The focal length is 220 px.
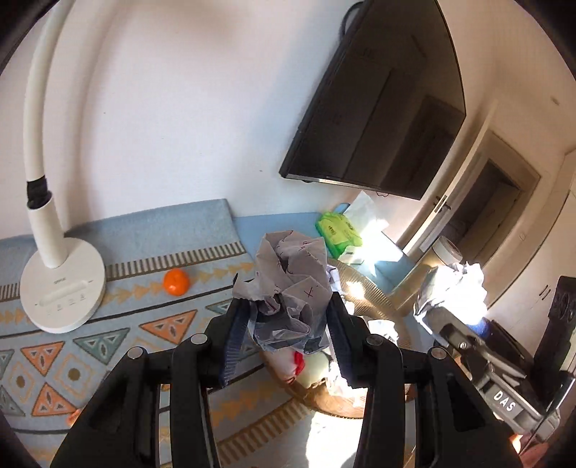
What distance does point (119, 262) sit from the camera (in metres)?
0.251

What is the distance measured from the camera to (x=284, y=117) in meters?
0.354

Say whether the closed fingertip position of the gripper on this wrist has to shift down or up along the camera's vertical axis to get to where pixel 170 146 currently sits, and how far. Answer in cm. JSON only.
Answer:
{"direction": "up", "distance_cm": 17.3}

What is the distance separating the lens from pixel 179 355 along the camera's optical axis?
61mm

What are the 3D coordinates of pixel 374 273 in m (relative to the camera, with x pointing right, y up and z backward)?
(0.225, -0.083, -0.526)

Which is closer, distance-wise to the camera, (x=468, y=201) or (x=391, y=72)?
(x=391, y=72)

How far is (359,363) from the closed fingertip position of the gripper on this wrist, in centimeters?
7.5

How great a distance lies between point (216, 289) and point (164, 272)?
0.266 feet

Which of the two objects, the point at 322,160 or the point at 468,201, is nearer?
the point at 322,160

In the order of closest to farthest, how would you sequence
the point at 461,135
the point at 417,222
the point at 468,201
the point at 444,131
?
the point at 444,131 → the point at 461,135 → the point at 417,222 → the point at 468,201

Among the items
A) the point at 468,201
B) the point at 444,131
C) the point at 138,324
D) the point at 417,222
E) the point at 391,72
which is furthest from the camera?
the point at 468,201

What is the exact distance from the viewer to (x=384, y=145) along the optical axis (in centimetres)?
42.1

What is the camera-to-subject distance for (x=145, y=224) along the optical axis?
0.309 metres

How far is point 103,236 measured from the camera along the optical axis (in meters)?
0.259

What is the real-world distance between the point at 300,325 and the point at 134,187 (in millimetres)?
326

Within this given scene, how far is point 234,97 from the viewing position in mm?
277

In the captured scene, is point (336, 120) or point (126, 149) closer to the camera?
point (126, 149)

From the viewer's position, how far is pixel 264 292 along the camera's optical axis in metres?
0.084

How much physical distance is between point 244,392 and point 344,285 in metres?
0.236

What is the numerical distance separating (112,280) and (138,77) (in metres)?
0.268

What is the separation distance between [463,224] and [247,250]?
3.803 metres

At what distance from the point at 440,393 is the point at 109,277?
1.115 ft

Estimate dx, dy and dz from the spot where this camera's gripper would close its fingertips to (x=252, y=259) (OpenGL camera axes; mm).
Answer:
(-56, 2, -247)

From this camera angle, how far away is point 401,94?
1.091 ft

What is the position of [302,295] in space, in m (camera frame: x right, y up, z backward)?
(0.006, -0.021, -0.083)

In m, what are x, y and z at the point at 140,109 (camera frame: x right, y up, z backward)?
(-0.191, 0.171, -0.206)

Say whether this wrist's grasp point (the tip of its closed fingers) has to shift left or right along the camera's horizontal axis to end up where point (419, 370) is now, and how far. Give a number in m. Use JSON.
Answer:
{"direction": "right", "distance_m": 0.046}
